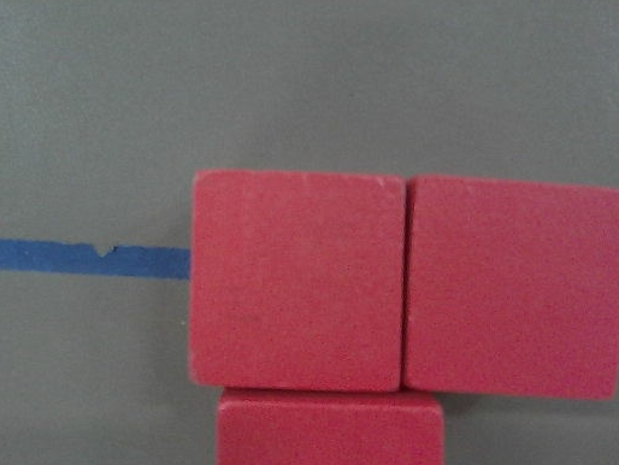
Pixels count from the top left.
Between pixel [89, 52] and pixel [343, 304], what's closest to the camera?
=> Pixel [343, 304].
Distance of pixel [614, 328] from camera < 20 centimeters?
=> Yes.
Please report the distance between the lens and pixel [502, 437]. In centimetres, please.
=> About 18.4 centimeters.
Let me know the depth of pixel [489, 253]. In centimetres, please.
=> About 13.3 centimeters.
